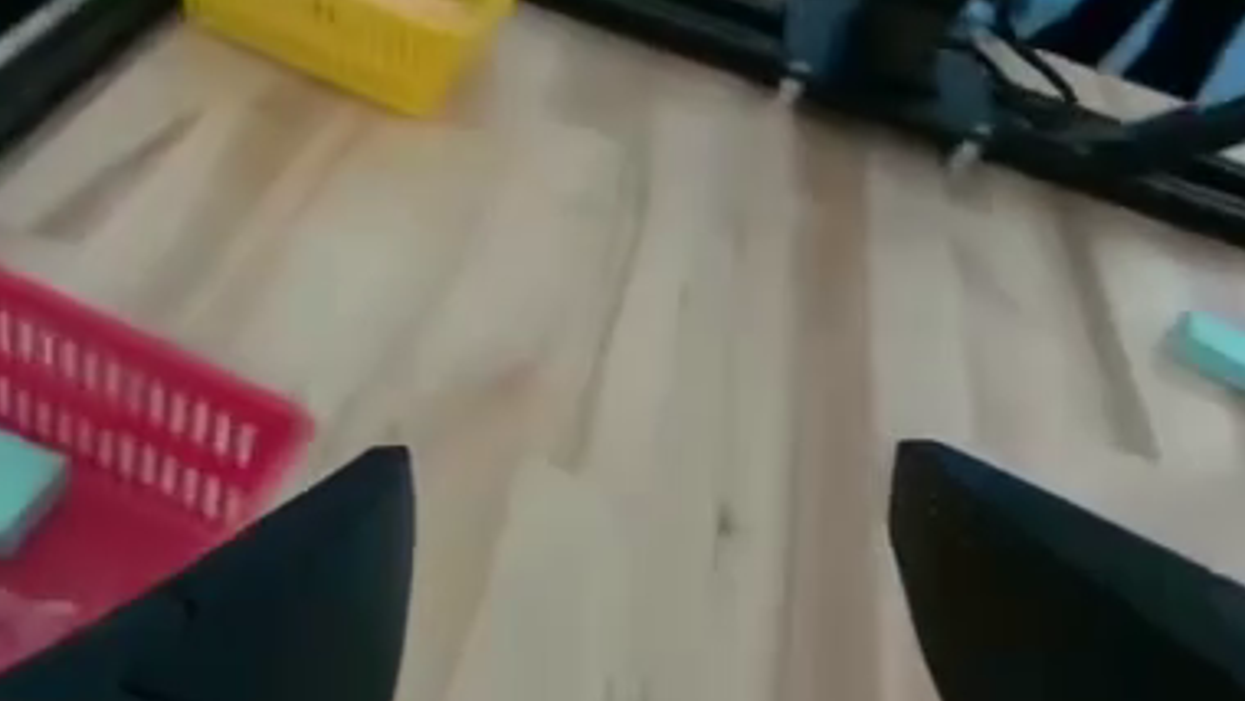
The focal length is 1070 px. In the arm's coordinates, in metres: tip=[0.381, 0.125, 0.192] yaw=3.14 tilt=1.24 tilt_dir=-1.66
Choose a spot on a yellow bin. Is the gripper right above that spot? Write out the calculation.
Yellow bin: at (286, 8)
Going straight down, the gripper lands: below the image
Offset right in the image ~ -0.100 m
Offset up in the image ~ 0.383 m
Image right, in the arm's axes = (cos(yaw), sin(yaw)) = (cos(3.14), sin(3.14)) = (-1.000, 0.002)
Image up, in the arm's axes = (-sin(yaw), cos(yaw)) = (-0.002, -1.000)
Move = offset right * image right + offset up * image up = -0.100 * (-1.000, 0.002) + 0.383 * (-0.002, -1.000) = (0.099, -0.383) m
Target = tip + move = (0.381, 0.125) + (0.099, -0.383) = (0.480, -0.258) m
Distance to move = sqrt(0.099**2 + (-0.383)**2) = 0.396 m
Lined up (within 0.02 m)? 0.396 >= 0.02, so no
